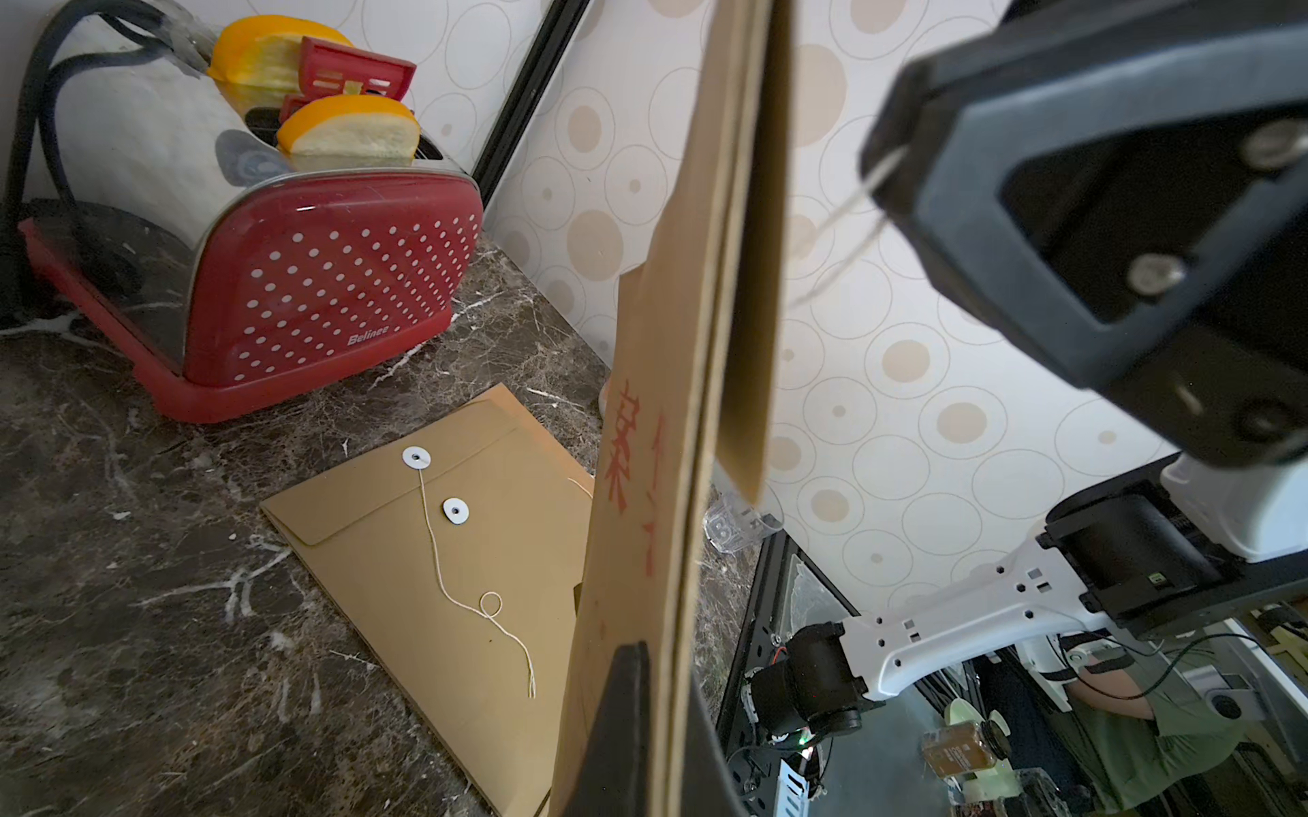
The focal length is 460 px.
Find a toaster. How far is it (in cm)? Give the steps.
Pixel: (261, 270)
Edges: (167, 416), (278, 121)
Size in the image = √((278 − 167)² + (416 − 121)²) = 315 px
Real size ≈ 20.5 cm
Distance from the camera = focal length × real size ÷ size in the image = 460 × 20.5 ÷ 315 = 29.9 cm
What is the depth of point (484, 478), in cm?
46.7
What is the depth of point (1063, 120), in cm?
6.2
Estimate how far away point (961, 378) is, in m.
0.622
